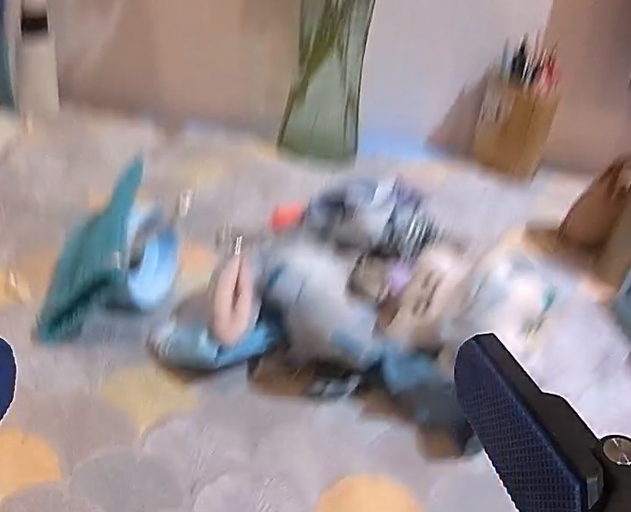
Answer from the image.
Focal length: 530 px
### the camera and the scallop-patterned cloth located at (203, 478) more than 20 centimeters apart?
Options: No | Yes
Yes

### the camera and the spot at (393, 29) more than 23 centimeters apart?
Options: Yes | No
Yes

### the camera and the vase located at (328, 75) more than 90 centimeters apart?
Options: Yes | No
No

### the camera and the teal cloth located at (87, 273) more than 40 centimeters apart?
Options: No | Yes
No

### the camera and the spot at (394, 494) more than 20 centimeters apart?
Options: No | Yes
Yes

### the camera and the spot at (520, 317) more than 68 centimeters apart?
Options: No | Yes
No

